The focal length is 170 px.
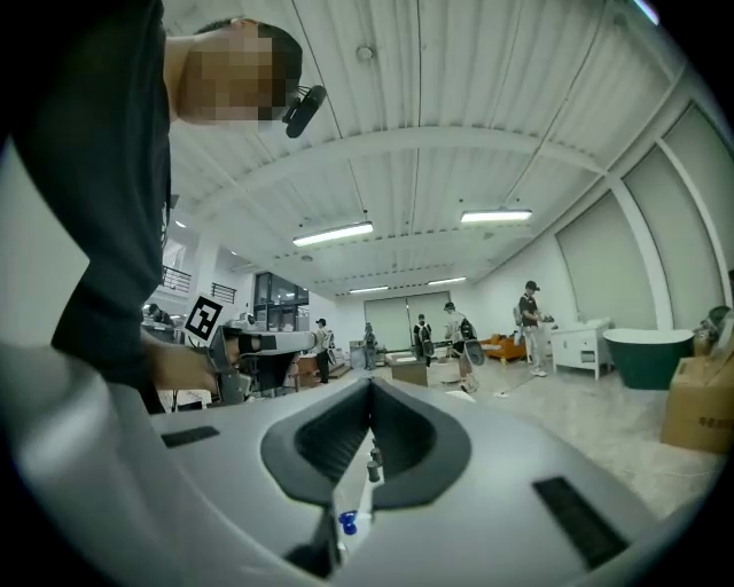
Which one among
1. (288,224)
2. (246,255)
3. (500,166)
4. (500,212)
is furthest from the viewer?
(246,255)

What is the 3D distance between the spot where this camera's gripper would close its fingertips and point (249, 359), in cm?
21.0

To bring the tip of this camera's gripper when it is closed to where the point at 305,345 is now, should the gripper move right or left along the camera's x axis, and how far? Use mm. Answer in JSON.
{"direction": "left", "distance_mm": 85}

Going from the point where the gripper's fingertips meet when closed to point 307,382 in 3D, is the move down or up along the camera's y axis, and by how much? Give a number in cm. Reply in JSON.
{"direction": "down", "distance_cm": 218.8}

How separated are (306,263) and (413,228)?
7.939 feet

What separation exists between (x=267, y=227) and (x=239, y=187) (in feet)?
3.29

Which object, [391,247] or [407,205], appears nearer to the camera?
[407,205]

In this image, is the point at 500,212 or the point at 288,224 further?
the point at 288,224

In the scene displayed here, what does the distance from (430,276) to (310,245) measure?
12.487 feet

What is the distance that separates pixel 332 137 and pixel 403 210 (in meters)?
1.41

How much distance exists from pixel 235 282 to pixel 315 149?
35.500 ft

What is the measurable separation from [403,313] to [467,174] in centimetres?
513.1

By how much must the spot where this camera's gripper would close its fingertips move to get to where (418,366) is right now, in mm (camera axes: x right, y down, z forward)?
(611, 881, 1991)

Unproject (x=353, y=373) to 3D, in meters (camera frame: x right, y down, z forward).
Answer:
(-0.570, 2.609, 5.388)

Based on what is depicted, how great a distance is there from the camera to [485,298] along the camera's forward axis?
17.637ft

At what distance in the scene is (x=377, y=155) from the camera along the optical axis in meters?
1.48

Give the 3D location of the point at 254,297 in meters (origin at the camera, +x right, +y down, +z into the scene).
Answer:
(-6.672, 0.198, 8.768)

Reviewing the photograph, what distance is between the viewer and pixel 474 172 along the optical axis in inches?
64.98

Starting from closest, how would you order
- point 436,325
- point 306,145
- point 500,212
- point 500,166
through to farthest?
point 306,145, point 500,166, point 500,212, point 436,325

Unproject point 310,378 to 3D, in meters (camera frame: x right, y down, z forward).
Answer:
(-1.540, 2.149, 3.989)

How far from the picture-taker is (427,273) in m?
5.05

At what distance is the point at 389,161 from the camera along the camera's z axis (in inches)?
61.27

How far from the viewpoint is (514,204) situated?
2094 mm

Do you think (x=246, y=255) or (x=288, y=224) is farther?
(x=246, y=255)

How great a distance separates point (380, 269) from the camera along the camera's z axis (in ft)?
15.09

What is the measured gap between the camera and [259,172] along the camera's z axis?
1398 mm

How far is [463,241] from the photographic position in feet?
9.96
